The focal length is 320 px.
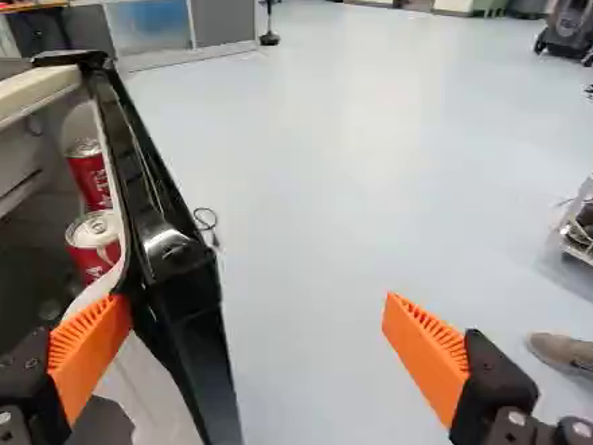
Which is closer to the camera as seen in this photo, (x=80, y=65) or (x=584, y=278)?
(x=80, y=65)

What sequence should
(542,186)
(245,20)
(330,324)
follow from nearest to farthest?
1. (330,324)
2. (542,186)
3. (245,20)

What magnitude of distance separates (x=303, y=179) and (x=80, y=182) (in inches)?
51.18

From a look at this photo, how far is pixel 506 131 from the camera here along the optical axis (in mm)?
2289

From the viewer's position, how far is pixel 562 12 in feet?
11.907

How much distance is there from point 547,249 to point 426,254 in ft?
1.635

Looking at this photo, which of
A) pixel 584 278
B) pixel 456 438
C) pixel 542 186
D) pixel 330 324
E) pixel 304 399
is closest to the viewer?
pixel 456 438

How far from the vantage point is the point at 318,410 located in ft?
2.651

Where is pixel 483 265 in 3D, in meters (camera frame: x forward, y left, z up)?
(1.289, -0.705, -0.166)

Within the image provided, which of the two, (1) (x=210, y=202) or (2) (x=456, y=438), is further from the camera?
(1) (x=210, y=202)

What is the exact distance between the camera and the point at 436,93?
111.54 inches

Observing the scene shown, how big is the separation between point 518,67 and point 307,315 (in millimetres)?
3786

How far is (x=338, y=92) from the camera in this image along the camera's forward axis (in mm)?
2834

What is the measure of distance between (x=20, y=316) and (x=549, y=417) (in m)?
1.271

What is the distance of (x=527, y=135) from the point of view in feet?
7.367

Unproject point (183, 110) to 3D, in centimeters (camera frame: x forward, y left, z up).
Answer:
(244.1, 88.2, 87.3)

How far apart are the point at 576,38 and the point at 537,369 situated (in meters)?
4.206

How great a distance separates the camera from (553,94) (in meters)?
2.893

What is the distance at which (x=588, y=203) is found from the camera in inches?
50.35

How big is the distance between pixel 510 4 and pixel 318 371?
24.343 feet

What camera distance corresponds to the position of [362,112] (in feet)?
8.148

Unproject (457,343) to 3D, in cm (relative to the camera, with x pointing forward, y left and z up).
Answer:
(14.3, -6.8, -5.2)

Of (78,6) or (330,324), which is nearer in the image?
(330,324)
